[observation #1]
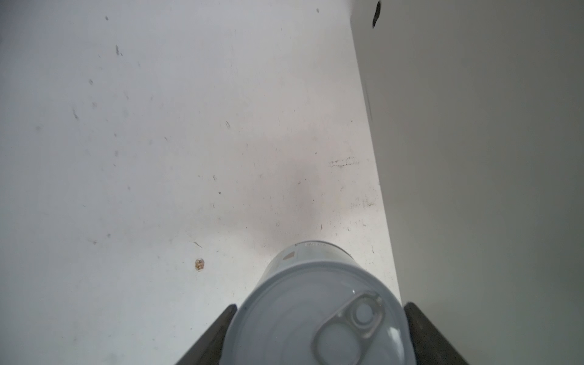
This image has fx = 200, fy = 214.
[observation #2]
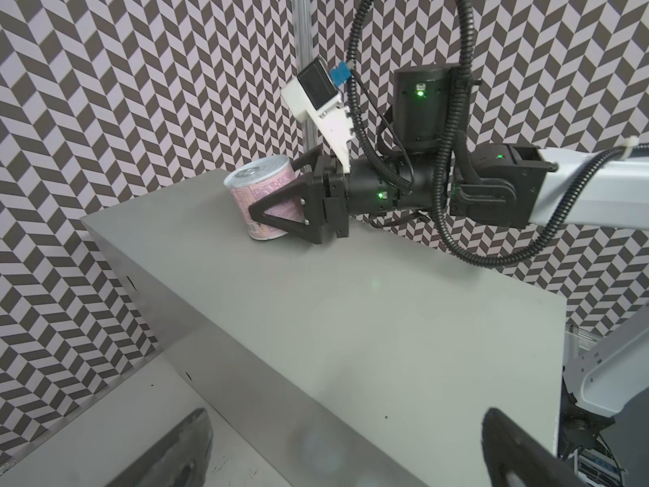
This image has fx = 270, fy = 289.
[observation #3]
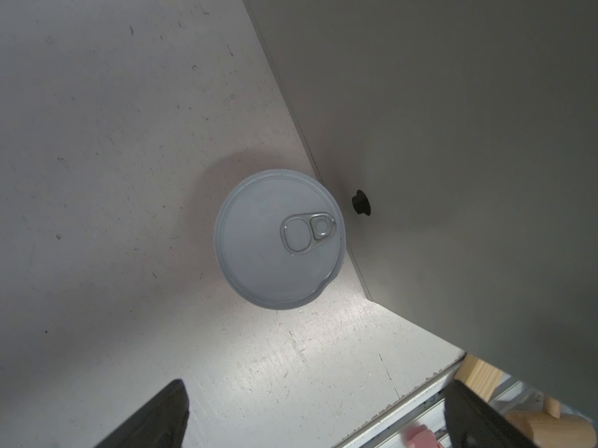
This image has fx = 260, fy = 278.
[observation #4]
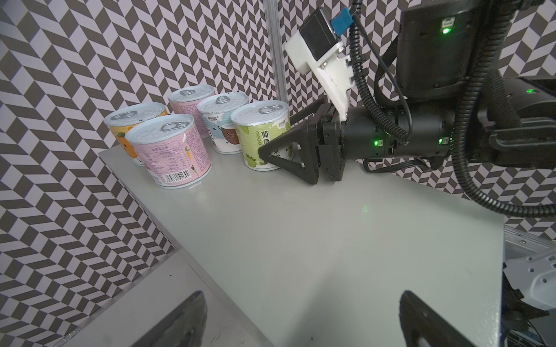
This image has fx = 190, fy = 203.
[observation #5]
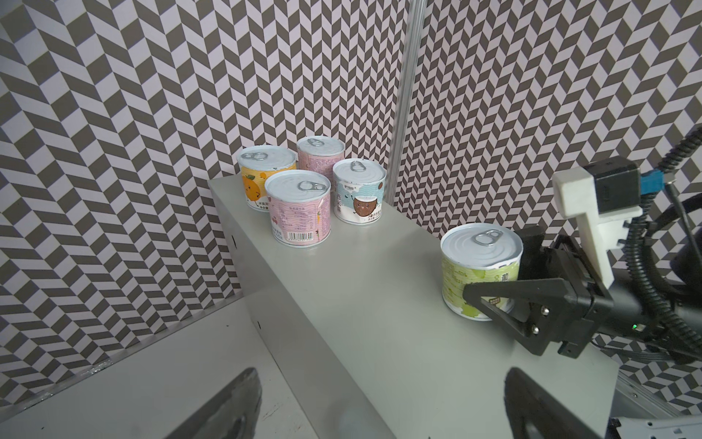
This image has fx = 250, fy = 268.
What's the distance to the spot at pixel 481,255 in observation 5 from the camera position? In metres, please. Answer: 0.231 metres.
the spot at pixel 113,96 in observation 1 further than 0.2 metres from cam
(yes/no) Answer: Yes.
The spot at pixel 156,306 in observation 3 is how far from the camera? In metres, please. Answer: 0.192 metres.
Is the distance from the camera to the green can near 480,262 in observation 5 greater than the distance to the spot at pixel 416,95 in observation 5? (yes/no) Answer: No.
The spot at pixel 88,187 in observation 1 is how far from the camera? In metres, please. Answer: 0.232 metres.
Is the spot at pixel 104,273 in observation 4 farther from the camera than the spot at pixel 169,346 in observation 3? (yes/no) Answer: Yes.
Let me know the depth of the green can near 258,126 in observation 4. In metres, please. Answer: 0.229 metres.
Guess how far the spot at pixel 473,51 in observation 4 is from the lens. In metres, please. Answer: 0.150 metres.
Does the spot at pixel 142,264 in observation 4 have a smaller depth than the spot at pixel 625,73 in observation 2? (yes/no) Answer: No.
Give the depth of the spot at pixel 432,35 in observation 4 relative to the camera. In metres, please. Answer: 0.147 metres.
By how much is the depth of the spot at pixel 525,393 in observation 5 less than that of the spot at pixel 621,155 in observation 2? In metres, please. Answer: 0.143 metres.
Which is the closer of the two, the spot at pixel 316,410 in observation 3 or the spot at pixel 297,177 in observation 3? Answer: The spot at pixel 297,177 in observation 3.
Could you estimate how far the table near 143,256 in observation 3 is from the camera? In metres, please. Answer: 0.194 metres.
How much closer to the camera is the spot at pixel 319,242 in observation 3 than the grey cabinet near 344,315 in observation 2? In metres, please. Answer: 0.087 metres.
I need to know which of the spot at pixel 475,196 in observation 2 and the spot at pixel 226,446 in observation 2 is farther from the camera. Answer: The spot at pixel 226,446 in observation 2.
